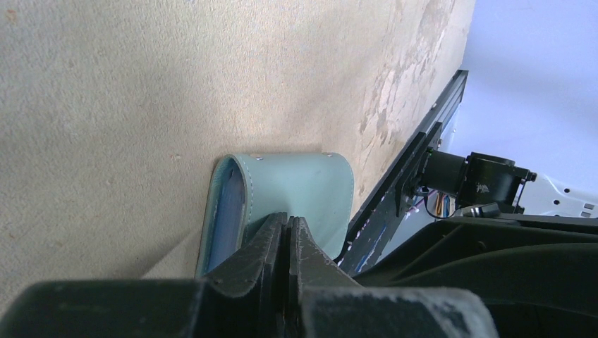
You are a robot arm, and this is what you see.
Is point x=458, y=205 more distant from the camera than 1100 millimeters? No
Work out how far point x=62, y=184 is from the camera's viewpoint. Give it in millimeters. Depth: 91 millimeters.
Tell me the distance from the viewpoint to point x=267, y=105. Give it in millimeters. Estimated at 158 millimeters.
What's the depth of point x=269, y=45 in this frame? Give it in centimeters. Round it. Roughly 15 centimeters from the viewpoint.
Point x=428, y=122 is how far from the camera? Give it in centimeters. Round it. It's 50 centimeters away.
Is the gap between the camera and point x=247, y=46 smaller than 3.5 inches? No
